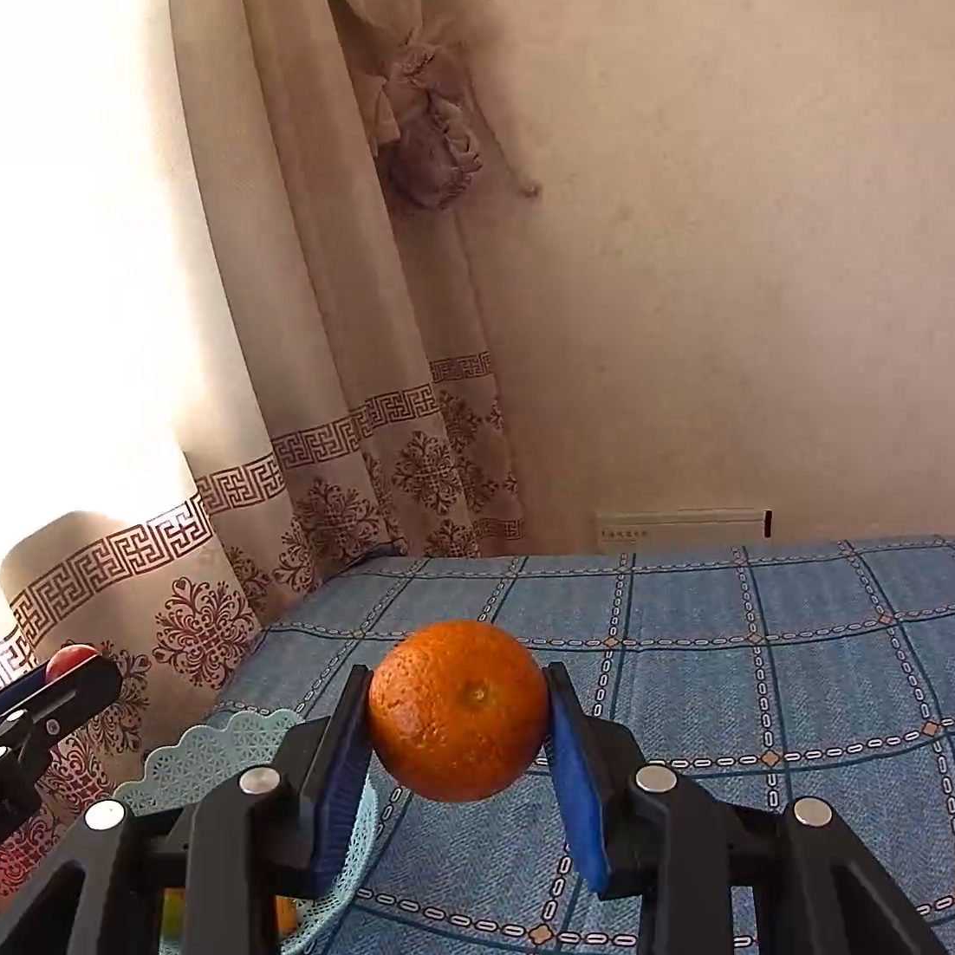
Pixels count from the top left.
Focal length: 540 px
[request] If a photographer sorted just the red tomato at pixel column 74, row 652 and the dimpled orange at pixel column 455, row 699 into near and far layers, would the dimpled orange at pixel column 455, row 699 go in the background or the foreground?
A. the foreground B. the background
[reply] A. the foreground
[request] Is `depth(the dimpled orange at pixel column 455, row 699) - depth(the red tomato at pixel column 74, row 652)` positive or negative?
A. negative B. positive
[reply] A. negative
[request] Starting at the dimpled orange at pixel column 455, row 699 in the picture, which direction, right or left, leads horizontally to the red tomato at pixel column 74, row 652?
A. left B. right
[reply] A. left
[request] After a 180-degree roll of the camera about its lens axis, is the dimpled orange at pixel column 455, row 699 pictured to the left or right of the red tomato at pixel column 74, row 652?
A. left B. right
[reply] A. left
